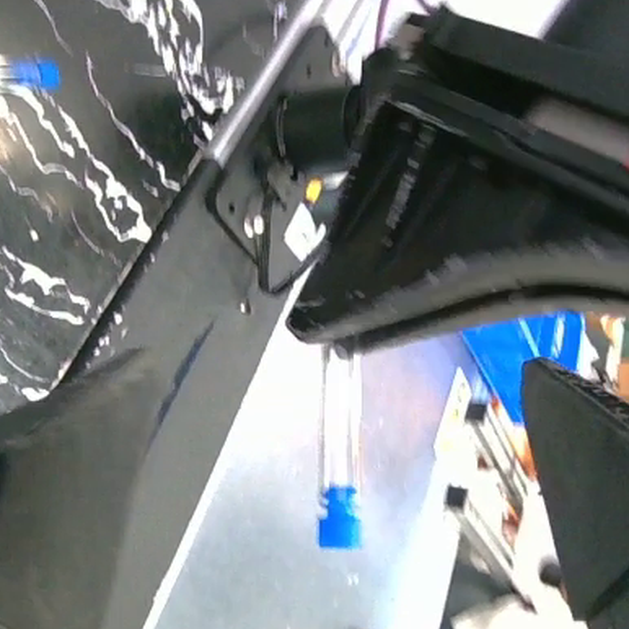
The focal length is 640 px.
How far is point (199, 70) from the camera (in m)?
0.394
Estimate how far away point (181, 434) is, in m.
0.377
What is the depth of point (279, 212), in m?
0.450
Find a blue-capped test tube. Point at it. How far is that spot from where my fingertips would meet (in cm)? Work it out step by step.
Where the fingertips would meet: pixel (339, 367), depth ≈ 14.9 cm
Blue-capped test tube: pixel (339, 396), depth ≈ 19.1 cm
Ahead = object depth − fingertip depth = 19.1 − 14.9 = 4.2 cm
Right of the fingertips ≈ 0.0 cm
Down from the fingertips ≈ 1.4 cm
Distance = √(ahead² + right² + down²) = √(4.2² + 0.0² + 1.4²) = 4.4 cm
